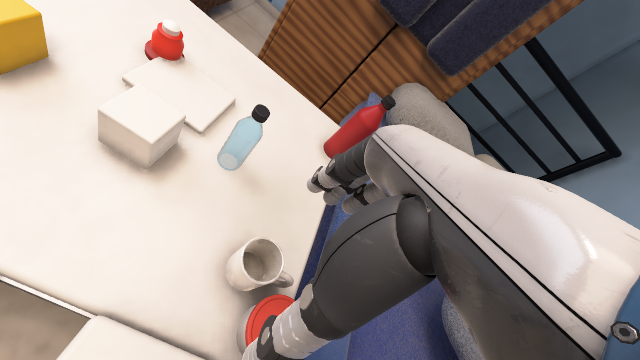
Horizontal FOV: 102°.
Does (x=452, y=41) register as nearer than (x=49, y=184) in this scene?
No

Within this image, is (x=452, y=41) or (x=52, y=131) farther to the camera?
(x=452, y=41)

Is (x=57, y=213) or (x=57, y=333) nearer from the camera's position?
(x=57, y=213)

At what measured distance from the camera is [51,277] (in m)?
0.30

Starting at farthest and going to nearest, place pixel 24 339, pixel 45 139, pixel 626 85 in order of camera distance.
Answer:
pixel 626 85
pixel 24 339
pixel 45 139

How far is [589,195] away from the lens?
4.818 feet

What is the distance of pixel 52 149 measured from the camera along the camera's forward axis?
0.36 meters

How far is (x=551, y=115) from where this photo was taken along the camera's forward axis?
78.27 inches

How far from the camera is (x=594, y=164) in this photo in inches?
59.66

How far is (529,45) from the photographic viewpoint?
1210 millimetres

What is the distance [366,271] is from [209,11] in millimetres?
2266

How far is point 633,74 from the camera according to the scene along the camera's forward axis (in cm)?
167.5

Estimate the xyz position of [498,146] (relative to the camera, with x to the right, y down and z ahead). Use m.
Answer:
(1.534, -0.288, 2.230)

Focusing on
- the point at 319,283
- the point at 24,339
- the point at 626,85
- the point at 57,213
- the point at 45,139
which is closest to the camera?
the point at 319,283

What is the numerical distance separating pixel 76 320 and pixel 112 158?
2.426ft

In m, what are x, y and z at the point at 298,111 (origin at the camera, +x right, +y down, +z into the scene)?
(-0.060, -0.191, 0.725)

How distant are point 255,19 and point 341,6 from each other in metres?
1.36

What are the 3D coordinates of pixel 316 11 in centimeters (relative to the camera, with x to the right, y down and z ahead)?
(-1.5, -72.2, 111.2)

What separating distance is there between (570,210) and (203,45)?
0.74 metres

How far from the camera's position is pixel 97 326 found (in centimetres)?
28.8

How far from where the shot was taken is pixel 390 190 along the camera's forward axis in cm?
13.2

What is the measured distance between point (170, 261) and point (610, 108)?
2.51 m

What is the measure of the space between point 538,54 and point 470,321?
1.64 meters
